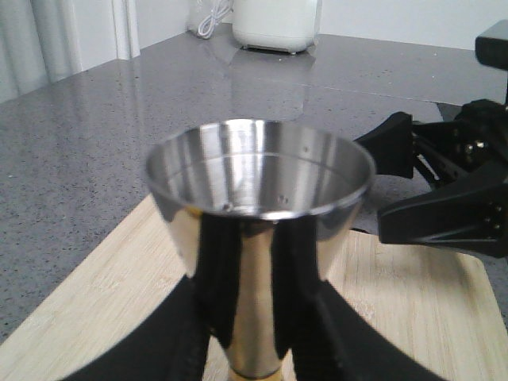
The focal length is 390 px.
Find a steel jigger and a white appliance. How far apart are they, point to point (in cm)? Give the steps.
Steel jigger: at (259, 198), depth ≈ 10.7 cm
White appliance: at (284, 25), depth ≈ 90.9 cm
Gap in the image plane ≈ 35.7 cm
Depth gap = 90.9 − 10.7 = 80.2 cm
Total distance = √(gap in the image plane² + depth gap²) = √(35.7² + 80.2²) = 87.8 cm
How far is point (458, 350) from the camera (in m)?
0.23
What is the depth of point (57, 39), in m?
0.65
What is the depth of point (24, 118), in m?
0.52
